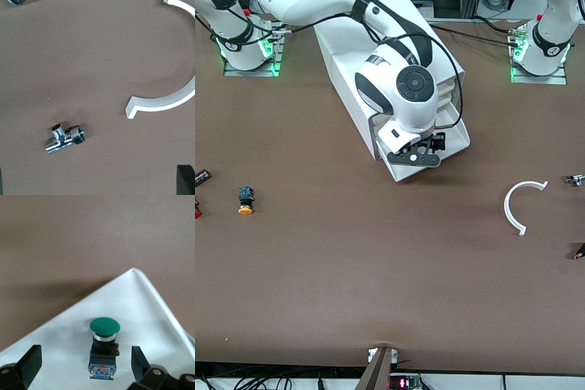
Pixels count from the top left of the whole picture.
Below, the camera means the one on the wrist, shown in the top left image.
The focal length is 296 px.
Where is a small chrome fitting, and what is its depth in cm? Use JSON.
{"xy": [65, 138], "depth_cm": 43.1}
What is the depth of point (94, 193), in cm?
48.4
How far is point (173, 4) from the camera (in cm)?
37.6
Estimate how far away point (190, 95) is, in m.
0.42
